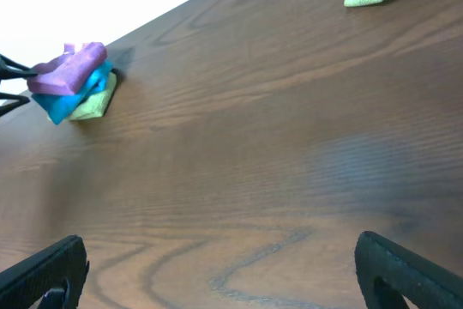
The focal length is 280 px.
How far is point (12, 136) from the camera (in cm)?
75.9
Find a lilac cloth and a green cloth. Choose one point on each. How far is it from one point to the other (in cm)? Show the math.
Lilac cloth: pixel (64, 73), depth ≈ 51.2 cm
Green cloth: pixel (91, 108), depth ≈ 54.2 cm
Offset in the image plane ≈ 7.1 cm
Depth offset = 54.2 - 51.2 = 3.0 cm
Distance = √(offset in the image plane² + depth offset²) = √(7.1² + 3.0²) = 7.7 cm
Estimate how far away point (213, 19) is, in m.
0.516
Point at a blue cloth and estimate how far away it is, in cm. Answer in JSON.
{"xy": [58, 106], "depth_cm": 53.8}
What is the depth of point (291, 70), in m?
0.361
